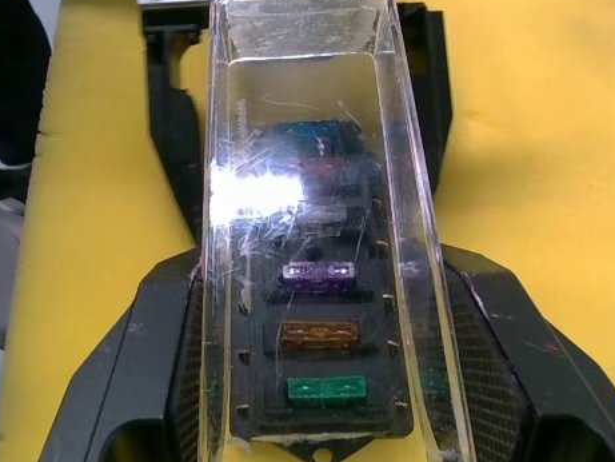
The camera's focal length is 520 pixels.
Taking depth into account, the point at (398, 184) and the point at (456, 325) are 3.0 cm apart.
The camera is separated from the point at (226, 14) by 11.1 cm.
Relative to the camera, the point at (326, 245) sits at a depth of 9.8 cm.
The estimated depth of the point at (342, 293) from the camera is 9.4 cm.
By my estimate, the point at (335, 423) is 8.6 cm from the camera.
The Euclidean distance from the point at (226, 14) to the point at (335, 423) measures 8.5 cm.
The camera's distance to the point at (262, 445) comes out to 8.3 cm.
